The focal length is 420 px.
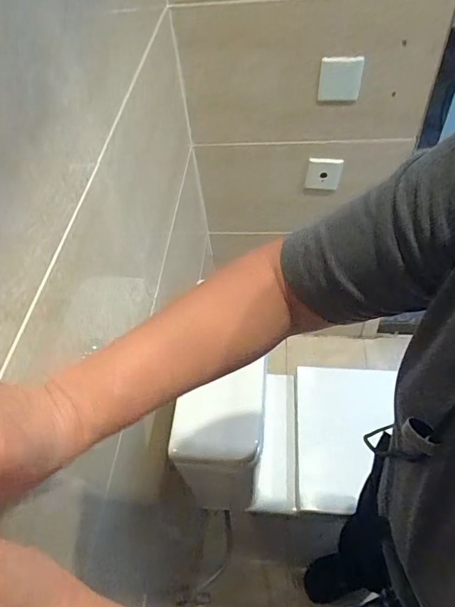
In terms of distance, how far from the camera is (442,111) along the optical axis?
3.076 feet

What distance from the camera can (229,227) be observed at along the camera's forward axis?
4.090ft

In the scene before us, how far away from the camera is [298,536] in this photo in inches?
49.03

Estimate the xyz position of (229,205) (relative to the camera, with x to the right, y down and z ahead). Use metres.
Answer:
(0.007, -0.274, 1.182)

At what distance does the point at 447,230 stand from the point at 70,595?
1.008 feet

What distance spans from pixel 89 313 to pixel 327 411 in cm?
59.3

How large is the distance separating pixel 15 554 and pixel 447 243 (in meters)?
0.31

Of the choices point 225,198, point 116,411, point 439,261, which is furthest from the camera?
point 225,198

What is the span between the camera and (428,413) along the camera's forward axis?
0.29 meters

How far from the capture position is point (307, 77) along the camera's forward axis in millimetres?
878

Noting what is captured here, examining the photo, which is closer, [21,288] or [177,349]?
[177,349]

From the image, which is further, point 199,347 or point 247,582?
point 247,582

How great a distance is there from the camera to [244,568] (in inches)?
47.83

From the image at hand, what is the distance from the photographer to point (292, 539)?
1.24 meters

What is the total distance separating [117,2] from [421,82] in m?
0.63

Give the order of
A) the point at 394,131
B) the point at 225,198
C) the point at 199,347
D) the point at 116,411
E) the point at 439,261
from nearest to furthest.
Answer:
the point at 439,261 → the point at 116,411 → the point at 199,347 → the point at 394,131 → the point at 225,198

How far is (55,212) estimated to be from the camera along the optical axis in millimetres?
425

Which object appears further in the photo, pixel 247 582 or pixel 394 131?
pixel 247 582

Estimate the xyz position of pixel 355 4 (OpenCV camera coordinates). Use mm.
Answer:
(233, -544, 770)

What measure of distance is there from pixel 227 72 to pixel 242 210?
1.258 ft

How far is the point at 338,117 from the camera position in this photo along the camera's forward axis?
94.4 centimetres

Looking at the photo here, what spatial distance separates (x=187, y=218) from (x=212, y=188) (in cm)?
11.8

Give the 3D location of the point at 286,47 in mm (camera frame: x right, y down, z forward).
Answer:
(117, -504, 836)
